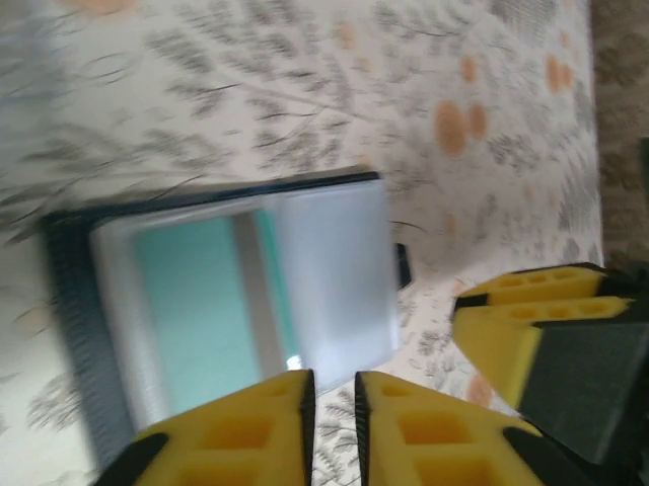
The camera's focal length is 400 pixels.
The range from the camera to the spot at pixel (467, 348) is 167 mm.
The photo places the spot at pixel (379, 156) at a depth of 226 mm.
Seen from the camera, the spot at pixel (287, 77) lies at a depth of 184 mm.
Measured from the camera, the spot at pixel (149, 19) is 143 mm away.
